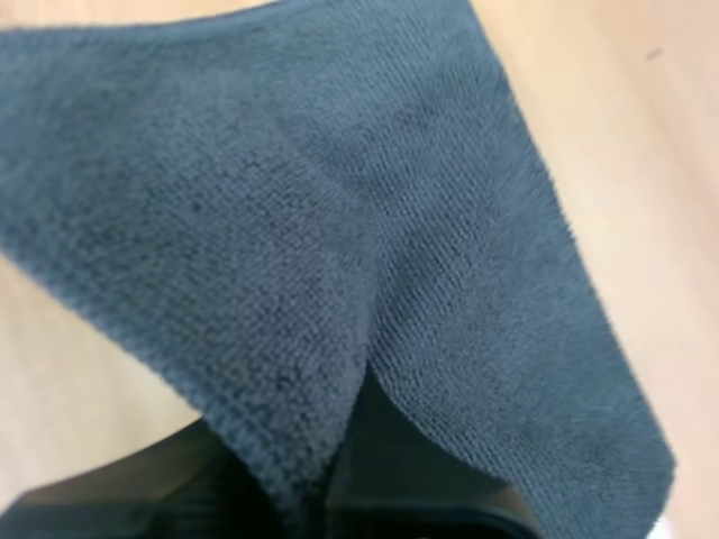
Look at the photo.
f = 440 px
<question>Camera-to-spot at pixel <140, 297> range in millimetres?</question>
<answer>Roughly 95mm.</answer>
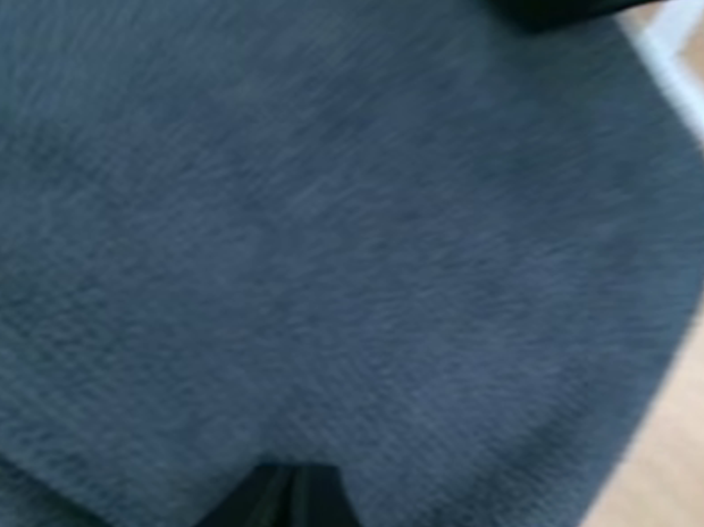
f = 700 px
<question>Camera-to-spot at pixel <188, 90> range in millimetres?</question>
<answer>Roughly 131mm.</answer>
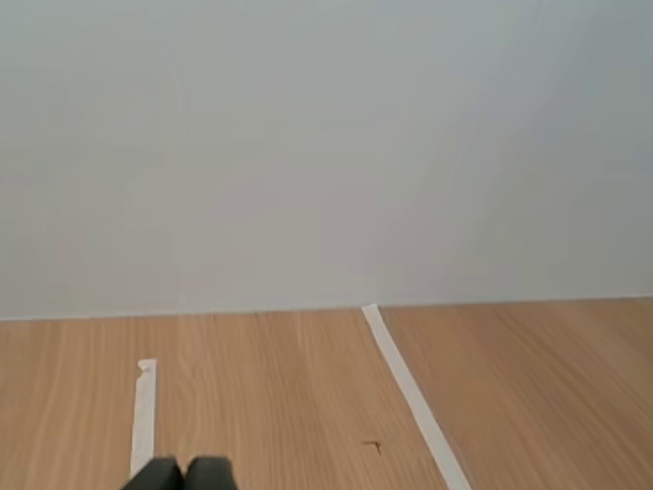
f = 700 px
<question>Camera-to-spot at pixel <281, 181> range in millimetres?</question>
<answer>Roughly 471mm.</answer>
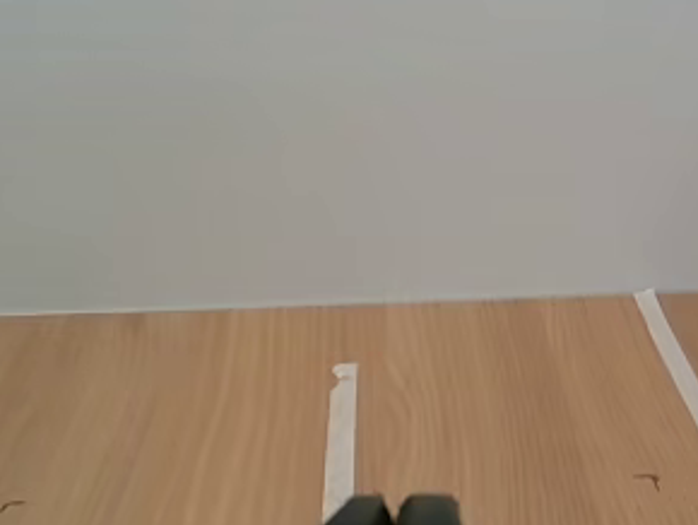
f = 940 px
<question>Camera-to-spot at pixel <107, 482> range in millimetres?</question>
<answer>Roughly 396mm.</answer>
